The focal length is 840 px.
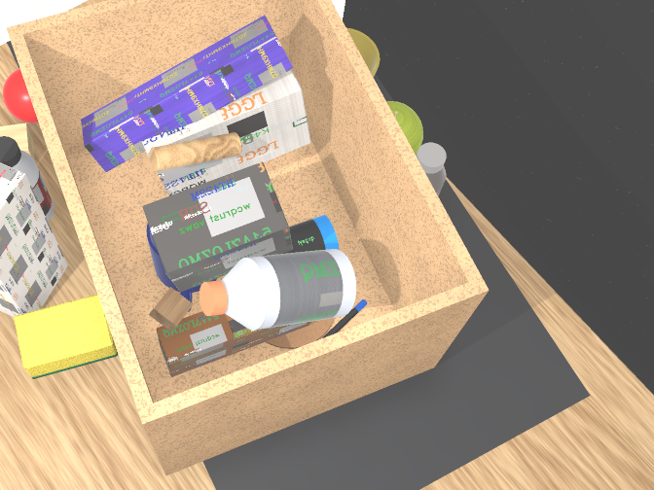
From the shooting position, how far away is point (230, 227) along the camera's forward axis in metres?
0.77

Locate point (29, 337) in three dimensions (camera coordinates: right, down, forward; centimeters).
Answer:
(-29.9, 9.3, 83.4)

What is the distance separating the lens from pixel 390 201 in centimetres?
81.7

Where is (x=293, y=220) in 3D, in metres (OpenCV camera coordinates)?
(-0.038, -0.028, 0.957)

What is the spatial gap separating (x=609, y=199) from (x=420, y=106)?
1.358 feet

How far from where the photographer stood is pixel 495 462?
86.5cm

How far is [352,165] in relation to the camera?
0.89 metres

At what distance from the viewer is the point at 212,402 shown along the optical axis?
2.156 ft

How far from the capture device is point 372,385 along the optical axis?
84.9 cm

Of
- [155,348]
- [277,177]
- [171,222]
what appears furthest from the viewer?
[277,177]

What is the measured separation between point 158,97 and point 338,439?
1.263 ft

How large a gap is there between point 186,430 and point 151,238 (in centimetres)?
24.2

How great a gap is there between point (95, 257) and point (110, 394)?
229 millimetres

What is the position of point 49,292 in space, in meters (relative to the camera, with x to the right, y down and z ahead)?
(-0.298, 0.051, 0.891)

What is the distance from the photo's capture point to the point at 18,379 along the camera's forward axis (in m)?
0.85

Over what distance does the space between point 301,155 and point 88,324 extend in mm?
320

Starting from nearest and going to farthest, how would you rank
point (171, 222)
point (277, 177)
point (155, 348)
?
point (171, 222), point (155, 348), point (277, 177)

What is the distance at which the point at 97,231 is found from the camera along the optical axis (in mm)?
928

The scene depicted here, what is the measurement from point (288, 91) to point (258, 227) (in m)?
0.14

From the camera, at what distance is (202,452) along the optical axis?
2.628 ft

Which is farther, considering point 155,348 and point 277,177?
point 277,177

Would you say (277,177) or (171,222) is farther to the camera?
(277,177)
